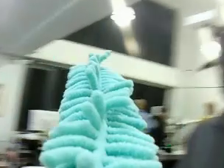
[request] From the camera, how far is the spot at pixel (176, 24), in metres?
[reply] roughly 8.0 m
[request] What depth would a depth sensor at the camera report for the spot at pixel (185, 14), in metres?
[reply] roughly 7.7 m
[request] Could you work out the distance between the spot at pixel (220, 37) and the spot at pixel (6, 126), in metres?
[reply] roughly 5.9 m
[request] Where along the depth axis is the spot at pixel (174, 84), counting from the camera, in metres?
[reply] roughly 7.8 m
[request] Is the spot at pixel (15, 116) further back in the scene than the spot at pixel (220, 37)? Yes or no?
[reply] yes
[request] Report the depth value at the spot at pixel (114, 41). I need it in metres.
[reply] roughly 7.0 m
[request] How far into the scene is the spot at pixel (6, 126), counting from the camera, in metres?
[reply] roughly 5.8 m
